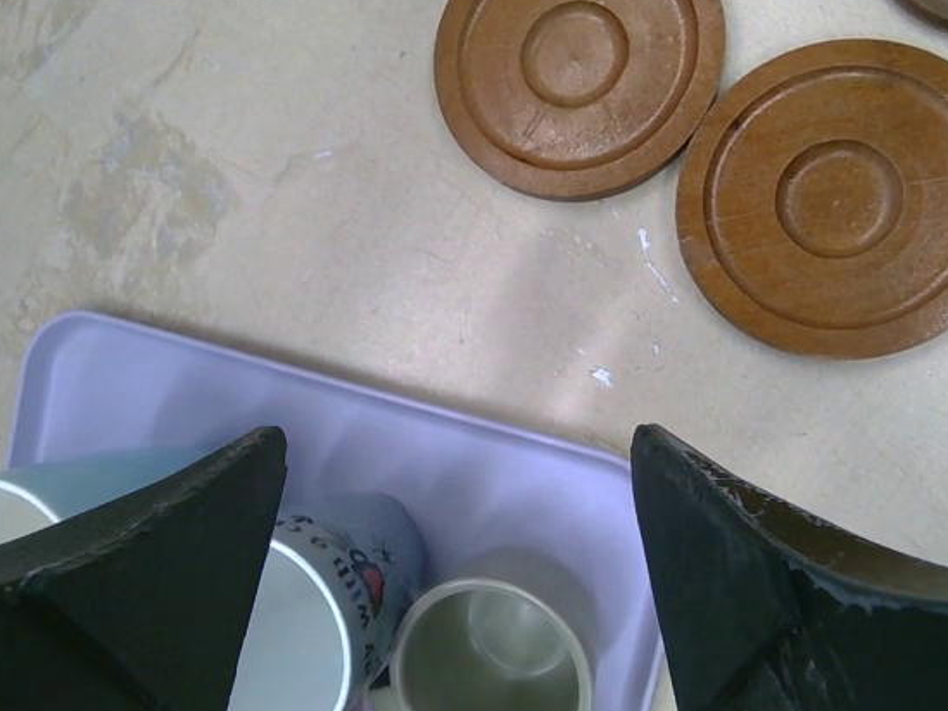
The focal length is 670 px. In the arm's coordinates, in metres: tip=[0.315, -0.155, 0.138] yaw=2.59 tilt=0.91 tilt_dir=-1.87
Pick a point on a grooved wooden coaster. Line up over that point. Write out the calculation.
Grooved wooden coaster: at (852, 192)
Where the gripper would land: (562, 404)
Gap right in the picture ≈ 0.102 m
Gap up in the picture ≈ 0.076 m
Picture right, in the arm's axes = (cos(yaw), sin(yaw)) = (cos(2.59), sin(2.59)) = (-0.852, 0.524)
Picture up, in the arm's axes = (-sin(yaw), cos(yaw)) = (-0.524, -0.852)
Move = gap right × picture right + gap up × picture up = 0.102 × (-0.852, 0.524) + 0.076 × (-0.524, -0.852) = (-0.127, -0.011) m
New position = tip + move = (0.315, -0.155) + (-0.127, -0.011) = (0.188, -0.166) m
Distance to move = √((-0.127)² + (-0.011)²) = 0.127 m
Lined up before the move (within 0.02 m)? 0.127 ≥ 0.02, so no
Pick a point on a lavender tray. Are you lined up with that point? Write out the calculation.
Lavender tray: at (107, 383)
Where the gripper would land: (562, 404)
Gap right in the picture ≈ -0.215 m
Gap up in the picture ≈ 0.005 m
Picture right, in the arm's axes = (cos(yaw), sin(yaw)) = (cos(2.59), sin(2.59)) = (-0.852, 0.524)
Picture up, in the arm's axes = (-sin(yaw), cos(yaw)) = (-0.524, -0.852)
Move = gap right × picture right + gap up × picture up = -0.215 × (-0.852, 0.524) + 0.005 × (-0.524, -0.852) = (0.181, -0.117) m
New position = tip + move = (0.315, -0.155) + (0.181, -0.117) = (0.496, -0.272) m
Distance to move = √(0.181² + (-0.117)²) = 0.216 m
Lined up (within 0.02 m)? 0.216 ≥ 0.02, so no
